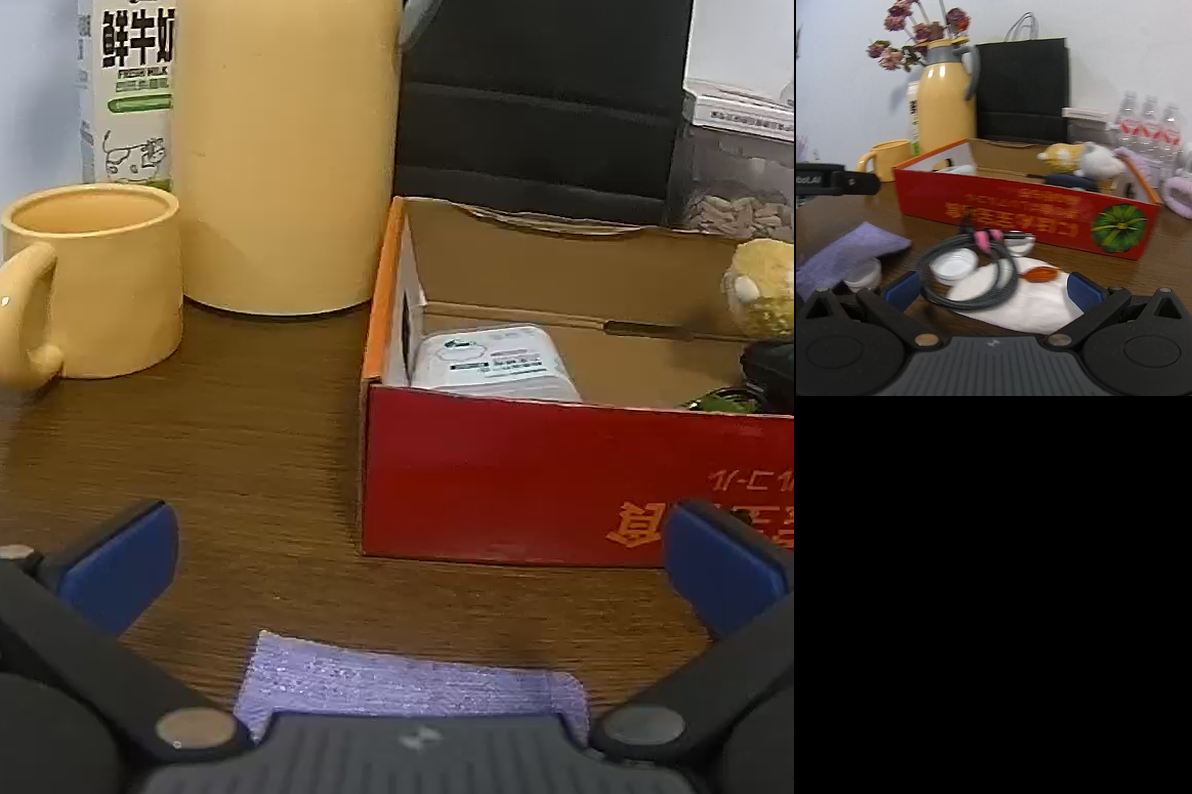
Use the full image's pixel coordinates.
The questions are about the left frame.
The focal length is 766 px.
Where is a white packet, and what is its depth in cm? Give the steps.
Location: (494, 360)
Edge pixels: (415, 357), (564, 364)
Span in the image = √((564 - 415)² + (364 - 357)²) = 149 px
Real span ≈ 6.3 cm
Depth = focal length × real span / span in the image = 766 × 6.3 / 149 = 32.4 cm
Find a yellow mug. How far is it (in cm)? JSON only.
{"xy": [89, 288], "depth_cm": 34.0}
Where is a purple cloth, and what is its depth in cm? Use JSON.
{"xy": [408, 689], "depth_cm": 20.2}
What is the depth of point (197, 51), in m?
0.395
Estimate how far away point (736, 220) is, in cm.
54.6
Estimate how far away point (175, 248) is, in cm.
37.8
